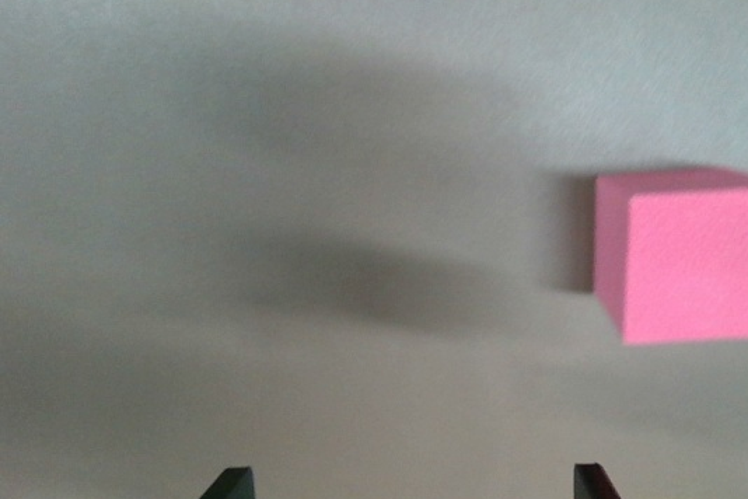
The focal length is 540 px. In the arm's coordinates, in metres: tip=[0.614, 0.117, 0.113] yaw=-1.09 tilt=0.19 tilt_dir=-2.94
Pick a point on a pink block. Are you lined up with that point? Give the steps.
Pink block: pixel (692, 243)
Where the gripper would land: (439, 324)
Offset right in the image ≈ 0.098 m
Offset up in the image ≈ 0.056 m
Image right, in the arm's axes = (cos(yaw), sin(yaw)) = (cos(-1.09), sin(-1.09)) = (0.462, -0.887)
Image up, in the arm's axes = (-sin(yaw), cos(yaw)) = (0.887, 0.462)
Move = offset right × image right + offset up × image up = 0.098 × (0.462, -0.887) + 0.056 × (0.887, 0.462) = (0.095, -0.061) m
New position = tip + move = (0.614, 0.117) + (0.095, -0.061) = (0.709, 0.056) m
Distance to move = √(0.095² + (-0.061)²) = 0.113 m
Lined up (within 0.02 m)? 0.113 ≥ 0.02, so no
